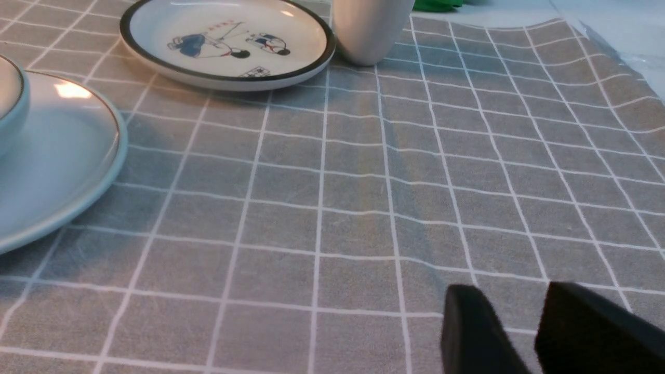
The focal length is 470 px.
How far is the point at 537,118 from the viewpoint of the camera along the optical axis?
1.481 ft

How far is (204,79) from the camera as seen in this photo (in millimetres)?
371

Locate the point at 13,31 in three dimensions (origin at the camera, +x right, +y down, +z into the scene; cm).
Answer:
(-28.9, -14.4, 41.4)

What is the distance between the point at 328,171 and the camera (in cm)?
34.5

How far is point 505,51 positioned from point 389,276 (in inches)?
15.06

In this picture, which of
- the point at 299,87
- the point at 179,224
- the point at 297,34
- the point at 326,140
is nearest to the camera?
the point at 179,224

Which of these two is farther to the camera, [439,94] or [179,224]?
[439,94]

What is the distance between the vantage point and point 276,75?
0.39 m

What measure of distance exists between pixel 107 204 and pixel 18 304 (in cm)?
7.5

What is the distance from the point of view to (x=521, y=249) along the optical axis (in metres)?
0.32

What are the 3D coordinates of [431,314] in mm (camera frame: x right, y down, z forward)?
(50, 67, 266)

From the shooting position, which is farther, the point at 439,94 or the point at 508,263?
the point at 439,94

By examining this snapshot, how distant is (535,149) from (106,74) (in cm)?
36.7

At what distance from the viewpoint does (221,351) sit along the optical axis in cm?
23.2

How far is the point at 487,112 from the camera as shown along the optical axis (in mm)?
445

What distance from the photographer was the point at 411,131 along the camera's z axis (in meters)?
0.40

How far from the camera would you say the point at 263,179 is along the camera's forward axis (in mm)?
328

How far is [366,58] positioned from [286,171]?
18.4 cm

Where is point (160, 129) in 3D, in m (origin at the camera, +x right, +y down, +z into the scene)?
(-0.134, -0.049, 0.350)

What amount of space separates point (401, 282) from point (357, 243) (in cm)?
3.8

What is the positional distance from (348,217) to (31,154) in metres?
0.21

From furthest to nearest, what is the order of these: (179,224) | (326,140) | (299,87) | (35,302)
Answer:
(299,87)
(326,140)
(179,224)
(35,302)

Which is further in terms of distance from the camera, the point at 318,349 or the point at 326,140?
the point at 326,140
